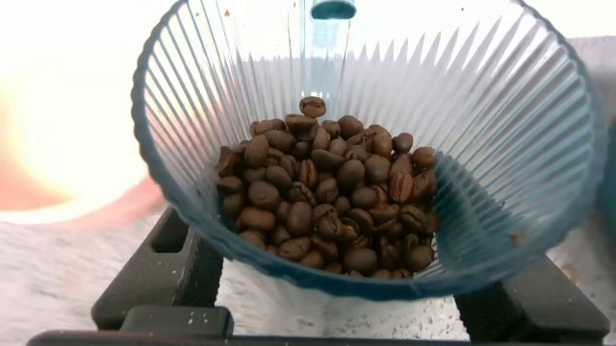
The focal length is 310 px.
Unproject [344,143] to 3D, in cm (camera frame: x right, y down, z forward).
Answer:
(1.6, -1.1, 11.7)

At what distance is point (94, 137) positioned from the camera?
260 mm

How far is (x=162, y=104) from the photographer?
0.082 meters

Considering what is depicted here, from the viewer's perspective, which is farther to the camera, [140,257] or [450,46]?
[450,46]

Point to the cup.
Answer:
(192, 106)

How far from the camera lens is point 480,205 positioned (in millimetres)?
96

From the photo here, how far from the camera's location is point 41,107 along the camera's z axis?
0.285 metres

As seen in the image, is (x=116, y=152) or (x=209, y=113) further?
(x=116, y=152)

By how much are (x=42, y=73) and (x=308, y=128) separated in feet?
1.071

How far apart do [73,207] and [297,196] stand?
4.71 inches

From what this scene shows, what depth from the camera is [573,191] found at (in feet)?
0.221

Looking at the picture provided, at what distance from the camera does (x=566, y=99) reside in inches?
3.10

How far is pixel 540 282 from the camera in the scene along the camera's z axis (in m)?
0.072

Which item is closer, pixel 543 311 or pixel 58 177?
pixel 543 311

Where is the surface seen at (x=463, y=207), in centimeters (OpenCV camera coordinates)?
(5.3, 1.2, 10.2)

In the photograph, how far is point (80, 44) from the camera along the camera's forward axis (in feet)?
0.937

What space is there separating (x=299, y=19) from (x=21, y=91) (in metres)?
0.323

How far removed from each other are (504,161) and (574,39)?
0.274 metres
